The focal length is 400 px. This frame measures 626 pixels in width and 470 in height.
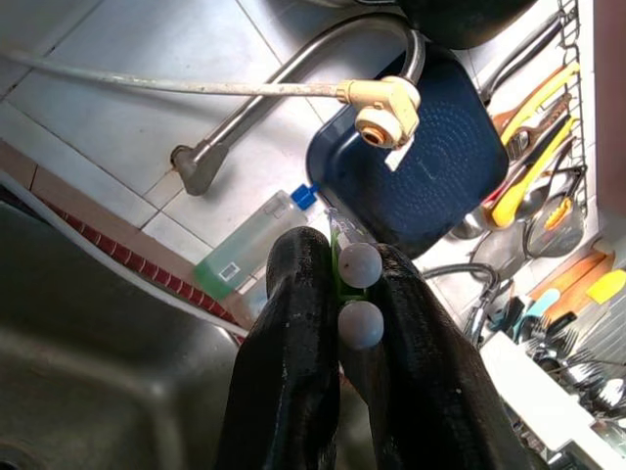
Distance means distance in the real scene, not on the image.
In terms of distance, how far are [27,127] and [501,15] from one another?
0.469 meters

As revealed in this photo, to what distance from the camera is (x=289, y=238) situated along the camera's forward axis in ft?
0.284

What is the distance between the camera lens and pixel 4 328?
1.285 ft

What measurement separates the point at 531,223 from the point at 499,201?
181 mm

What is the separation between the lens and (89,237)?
39.8cm

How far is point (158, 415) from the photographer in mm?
501

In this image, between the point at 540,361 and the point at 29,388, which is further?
the point at 540,361

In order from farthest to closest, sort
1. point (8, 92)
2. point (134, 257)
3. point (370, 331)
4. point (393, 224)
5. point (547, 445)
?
point (547, 445) > point (393, 224) > point (134, 257) > point (8, 92) > point (370, 331)

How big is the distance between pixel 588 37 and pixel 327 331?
781 millimetres

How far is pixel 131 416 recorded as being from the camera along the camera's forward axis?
48.0 cm

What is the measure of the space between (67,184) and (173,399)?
0.297 m

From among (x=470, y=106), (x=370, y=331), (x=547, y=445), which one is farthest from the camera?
(x=547, y=445)

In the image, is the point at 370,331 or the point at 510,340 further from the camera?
the point at 510,340

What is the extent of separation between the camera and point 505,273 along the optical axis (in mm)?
909

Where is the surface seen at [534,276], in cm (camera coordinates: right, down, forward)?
(57.4, 10.9, 102.9)

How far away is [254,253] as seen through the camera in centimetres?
53.4

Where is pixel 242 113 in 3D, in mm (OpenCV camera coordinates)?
(-86, -142, 458)

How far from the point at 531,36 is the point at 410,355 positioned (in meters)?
0.680

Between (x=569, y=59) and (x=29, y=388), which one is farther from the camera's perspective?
(x=569, y=59)

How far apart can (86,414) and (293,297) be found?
0.484 meters

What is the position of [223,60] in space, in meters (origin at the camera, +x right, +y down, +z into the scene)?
(-0.104, -0.196, 0.440)

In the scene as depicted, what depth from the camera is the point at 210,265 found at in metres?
0.531

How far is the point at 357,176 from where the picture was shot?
54.9 cm
